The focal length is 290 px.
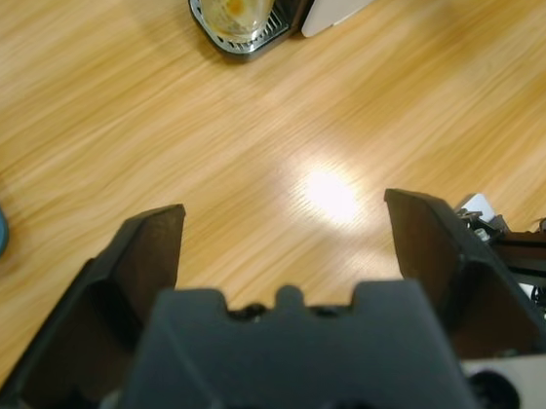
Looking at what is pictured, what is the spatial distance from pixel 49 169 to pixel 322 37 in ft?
1.020

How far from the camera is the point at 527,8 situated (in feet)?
1.341

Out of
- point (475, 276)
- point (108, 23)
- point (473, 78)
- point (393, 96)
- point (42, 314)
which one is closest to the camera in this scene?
point (475, 276)

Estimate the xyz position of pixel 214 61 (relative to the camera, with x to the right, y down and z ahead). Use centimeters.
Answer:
(-6.0, -14.6, 31.1)

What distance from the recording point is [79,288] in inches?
2.76

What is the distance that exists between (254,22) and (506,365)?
30.1cm

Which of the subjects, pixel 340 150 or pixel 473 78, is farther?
pixel 473 78

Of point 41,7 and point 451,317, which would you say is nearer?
point 451,317

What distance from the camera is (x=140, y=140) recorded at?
29.1 centimetres

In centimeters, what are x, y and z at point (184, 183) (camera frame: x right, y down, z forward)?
(-8.9, -2.1, 29.7)

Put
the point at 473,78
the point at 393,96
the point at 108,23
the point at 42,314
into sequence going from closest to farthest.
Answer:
the point at 42,314
the point at 108,23
the point at 393,96
the point at 473,78

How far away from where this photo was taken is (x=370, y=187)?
34.0 centimetres

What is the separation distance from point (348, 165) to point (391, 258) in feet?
0.405

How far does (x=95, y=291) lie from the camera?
0.073 m

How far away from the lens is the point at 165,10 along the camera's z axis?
0.304 m

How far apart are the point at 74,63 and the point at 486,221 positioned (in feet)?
1.591

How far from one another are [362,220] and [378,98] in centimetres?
14.5

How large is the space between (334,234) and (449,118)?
213mm

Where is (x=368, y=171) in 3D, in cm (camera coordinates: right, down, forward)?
(11.2, -3.8, 34.1)

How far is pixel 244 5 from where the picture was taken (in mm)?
245

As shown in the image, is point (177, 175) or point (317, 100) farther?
point (317, 100)

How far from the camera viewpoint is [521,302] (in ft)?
0.199

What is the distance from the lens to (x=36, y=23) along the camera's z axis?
0.912 feet
